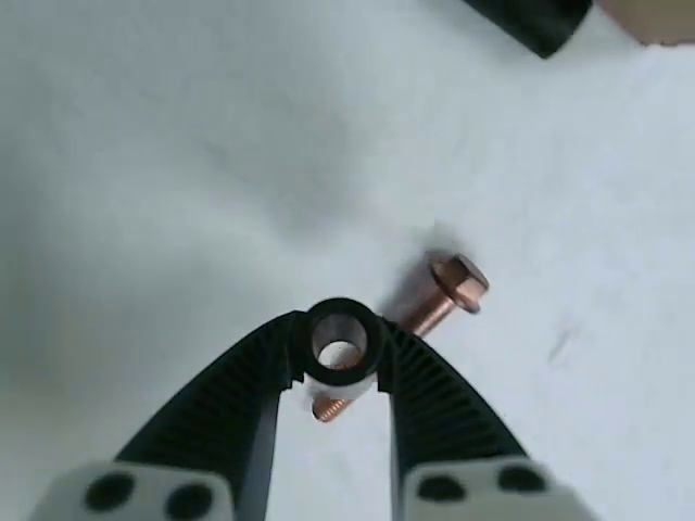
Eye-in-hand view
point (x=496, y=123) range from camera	14.0 cm
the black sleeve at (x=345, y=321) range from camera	12.2 cm
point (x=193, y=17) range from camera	12.9 cm
